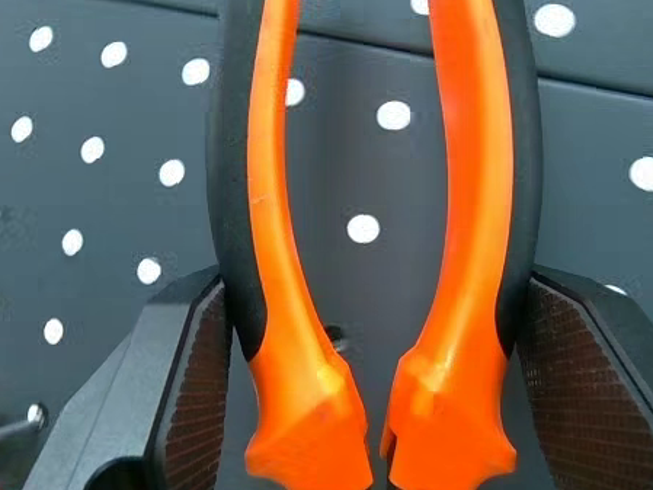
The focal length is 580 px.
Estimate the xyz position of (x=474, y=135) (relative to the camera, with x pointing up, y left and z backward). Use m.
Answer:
(0.016, -0.022, -0.087)

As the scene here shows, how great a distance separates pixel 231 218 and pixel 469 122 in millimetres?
39

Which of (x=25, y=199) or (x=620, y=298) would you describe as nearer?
(x=620, y=298)

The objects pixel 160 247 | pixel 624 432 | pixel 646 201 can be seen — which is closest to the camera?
pixel 624 432

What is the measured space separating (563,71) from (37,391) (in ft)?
0.48

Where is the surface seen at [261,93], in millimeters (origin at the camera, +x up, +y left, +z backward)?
(23, 10, -86)

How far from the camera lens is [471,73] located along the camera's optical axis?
0.286 feet

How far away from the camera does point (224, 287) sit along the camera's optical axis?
3.44 inches

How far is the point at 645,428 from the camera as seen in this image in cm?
6.4

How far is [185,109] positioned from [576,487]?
113 millimetres

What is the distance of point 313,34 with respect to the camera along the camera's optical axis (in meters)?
0.13

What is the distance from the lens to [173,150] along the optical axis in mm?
139

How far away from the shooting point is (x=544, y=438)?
86 millimetres

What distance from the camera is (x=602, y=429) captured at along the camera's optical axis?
0.231ft

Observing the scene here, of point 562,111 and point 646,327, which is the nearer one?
point 646,327

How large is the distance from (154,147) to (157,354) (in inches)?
3.30

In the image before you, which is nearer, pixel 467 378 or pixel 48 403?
pixel 467 378

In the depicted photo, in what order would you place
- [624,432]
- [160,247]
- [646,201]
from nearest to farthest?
1. [624,432]
2. [646,201]
3. [160,247]

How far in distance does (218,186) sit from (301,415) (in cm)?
3.5

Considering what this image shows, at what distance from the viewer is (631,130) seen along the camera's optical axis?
0.374 feet

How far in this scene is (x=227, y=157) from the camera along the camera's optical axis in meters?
0.09

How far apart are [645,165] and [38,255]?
14.3 centimetres

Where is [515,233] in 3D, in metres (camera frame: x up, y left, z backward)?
(0.002, -0.028, -0.085)
